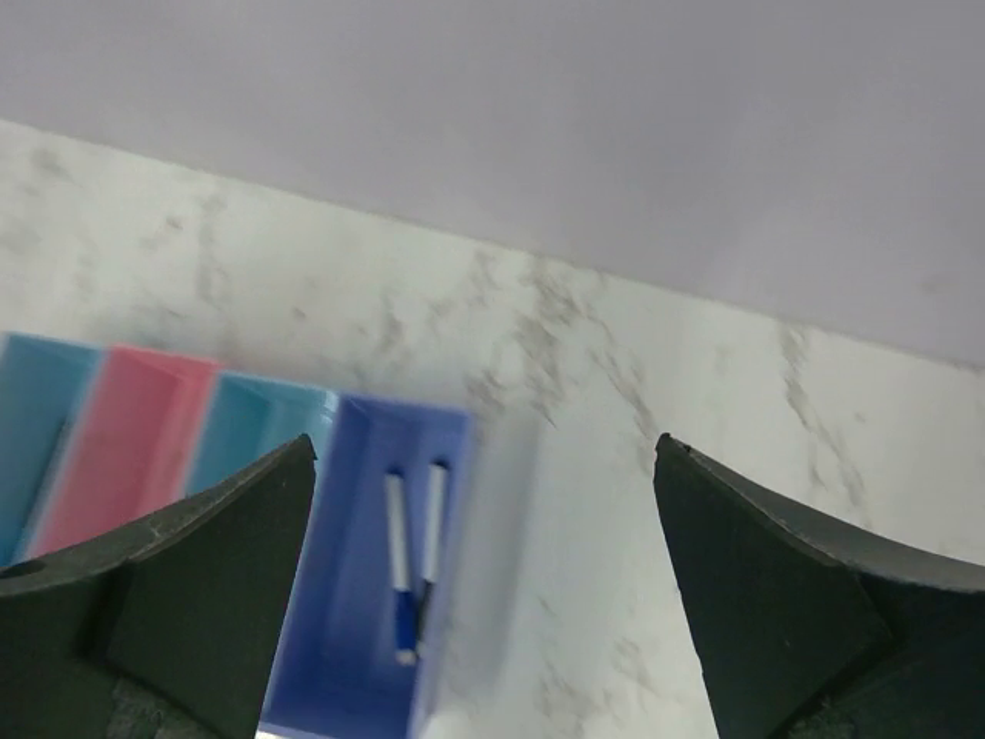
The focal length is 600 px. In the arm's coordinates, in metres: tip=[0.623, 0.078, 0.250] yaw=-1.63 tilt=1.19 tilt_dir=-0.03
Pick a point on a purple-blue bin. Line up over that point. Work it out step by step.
Purple-blue bin: pixel (347, 616)
Going straight down, the gripper lands at: (517, 523)
Gap right in the image ≈ -0.103 m
Gap up in the image ≈ -0.053 m
Image right, in the arm's axes = (cos(yaw), sin(yaw)) = (cos(-1.63), sin(-1.63)) = (-0.059, -0.998)
Image up, in the arm's axes = (-sin(yaw), cos(yaw)) = (0.998, -0.059)
Move = gap right · image right + gap up · image up = -0.103 · (-0.059, -0.998) + (-0.053) · (0.998, -0.059) = (-0.047, 0.106) m
Target = tip + move = (0.623, 0.078) + (-0.047, 0.106) = (0.576, 0.184) m
Distance to move = √((-0.047)² + 0.106²) = 0.116 m
Lined up before moving (within 0.02 m)? 0.116 ≥ 0.02, so no
